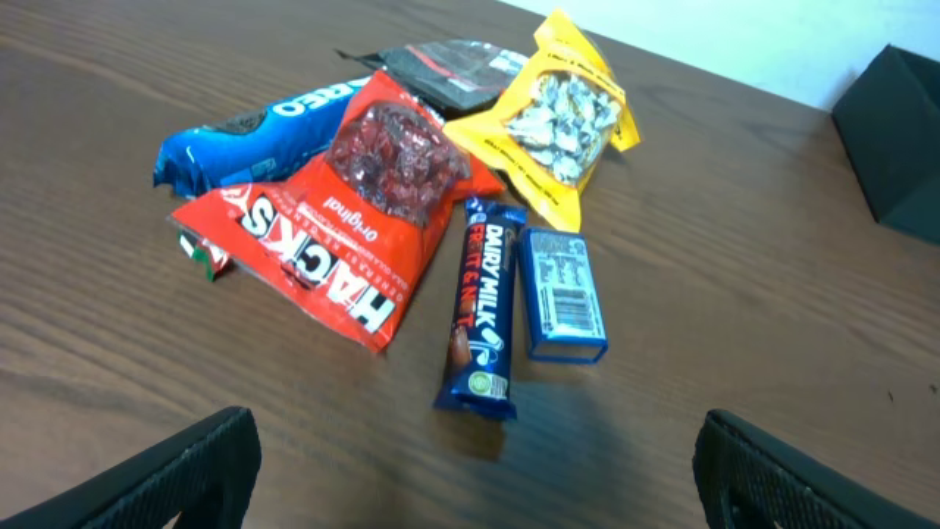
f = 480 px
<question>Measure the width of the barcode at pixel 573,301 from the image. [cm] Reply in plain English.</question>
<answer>The barcode at pixel 573,301: about 2.0 cm.</answer>
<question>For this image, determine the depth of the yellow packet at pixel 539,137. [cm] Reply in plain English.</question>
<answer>Roughly 31.0 cm.</answer>
